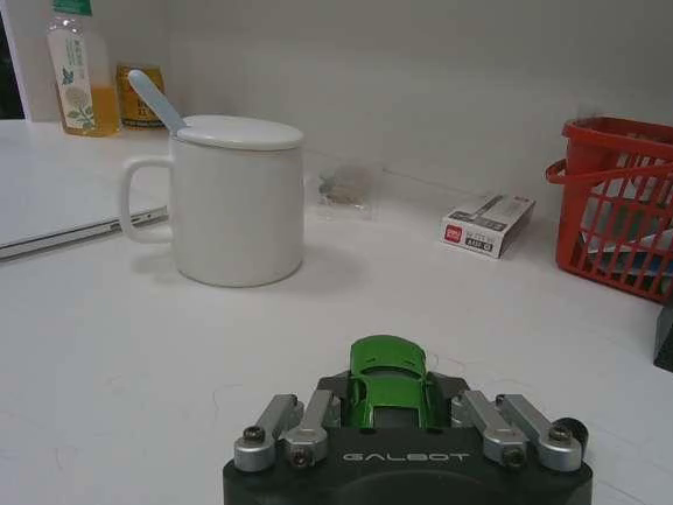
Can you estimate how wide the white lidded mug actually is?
11.1 cm
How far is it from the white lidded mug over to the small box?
22.9 cm
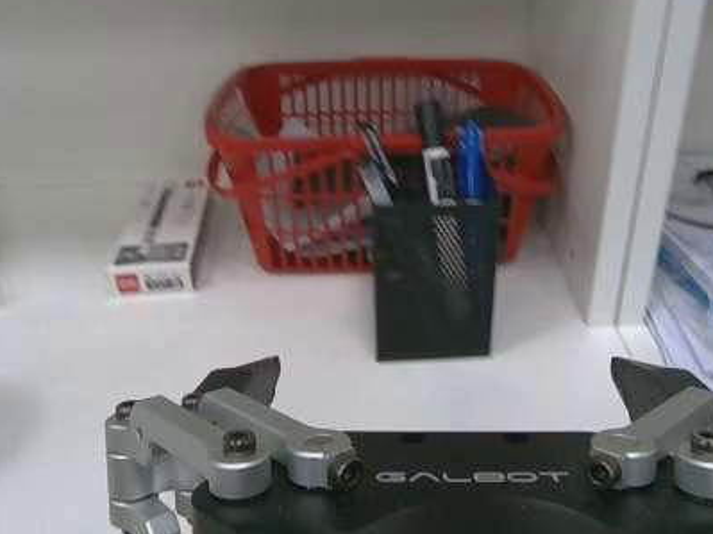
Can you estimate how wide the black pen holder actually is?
7.0 cm
